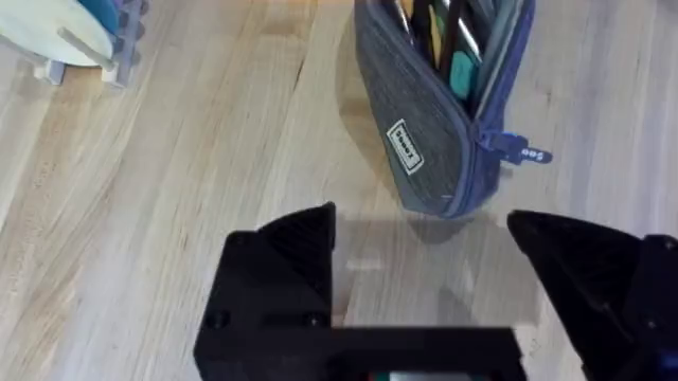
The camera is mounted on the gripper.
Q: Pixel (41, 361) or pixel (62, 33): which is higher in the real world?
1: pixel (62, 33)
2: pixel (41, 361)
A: 1
